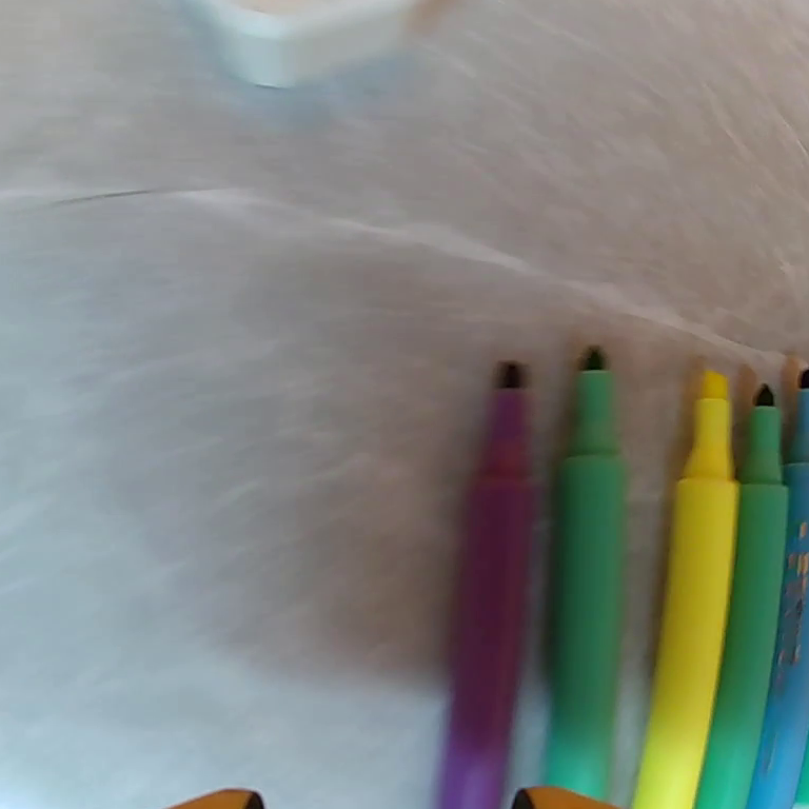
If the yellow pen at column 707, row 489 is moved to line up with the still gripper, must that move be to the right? No
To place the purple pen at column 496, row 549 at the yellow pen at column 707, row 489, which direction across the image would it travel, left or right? Right
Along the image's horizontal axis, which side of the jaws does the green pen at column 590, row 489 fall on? Right
